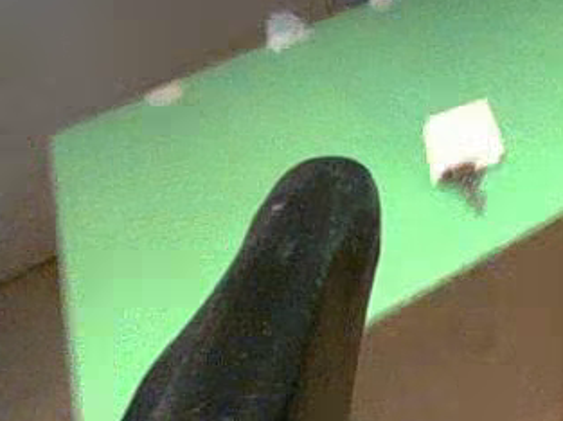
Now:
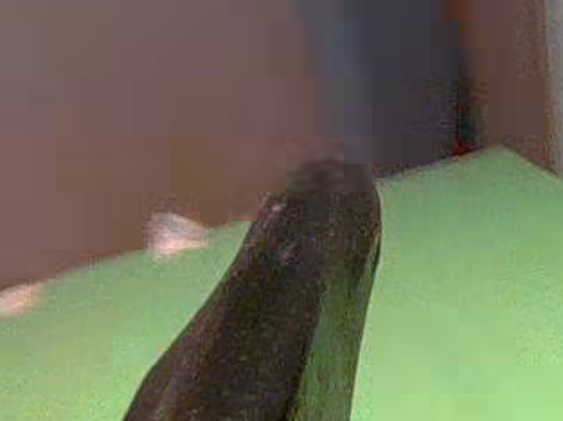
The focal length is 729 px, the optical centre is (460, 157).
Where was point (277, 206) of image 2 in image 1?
on the gripper
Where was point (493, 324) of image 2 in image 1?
out of view
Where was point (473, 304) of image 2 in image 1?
out of view
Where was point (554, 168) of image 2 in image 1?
out of view
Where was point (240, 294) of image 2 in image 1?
on the gripper
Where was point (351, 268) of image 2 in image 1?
on the gripper
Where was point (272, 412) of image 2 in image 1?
on the gripper
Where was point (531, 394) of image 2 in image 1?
out of view
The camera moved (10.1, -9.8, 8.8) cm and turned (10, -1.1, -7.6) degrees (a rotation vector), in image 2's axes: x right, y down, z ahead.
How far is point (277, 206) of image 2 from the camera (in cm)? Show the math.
Match in image 1: it moves with the camera, so can't triangulate
Depth ≈ 8.3 cm
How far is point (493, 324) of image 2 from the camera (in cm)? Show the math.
Match in image 1: out of view, so can't triangulate
Depth ≈ 51.8 cm
